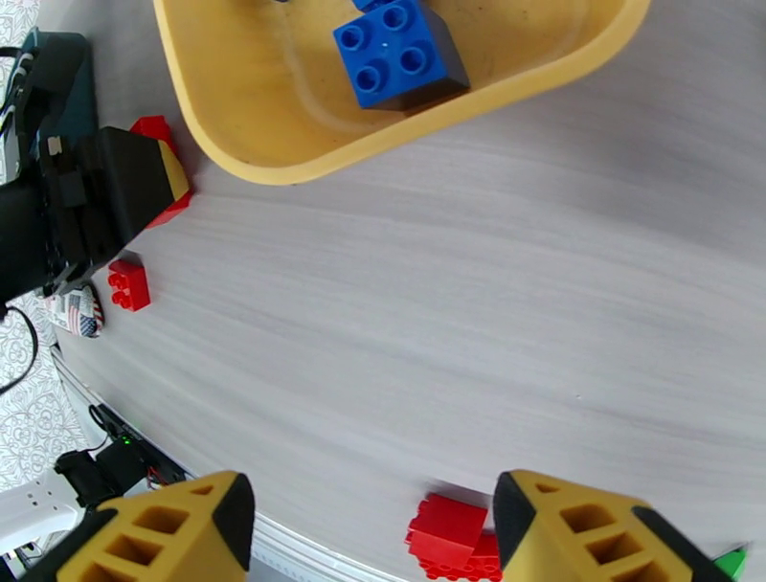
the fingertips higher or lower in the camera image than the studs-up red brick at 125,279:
Lower.
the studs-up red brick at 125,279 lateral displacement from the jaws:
Left: 19.8cm.
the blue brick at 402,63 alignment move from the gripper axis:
Right: 0.5cm; up: 9.8cm.
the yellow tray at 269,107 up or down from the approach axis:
Up.
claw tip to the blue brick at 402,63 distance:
12.0cm.
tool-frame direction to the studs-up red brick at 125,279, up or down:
Down.
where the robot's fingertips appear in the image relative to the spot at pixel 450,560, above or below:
Above.
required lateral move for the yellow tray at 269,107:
Left.
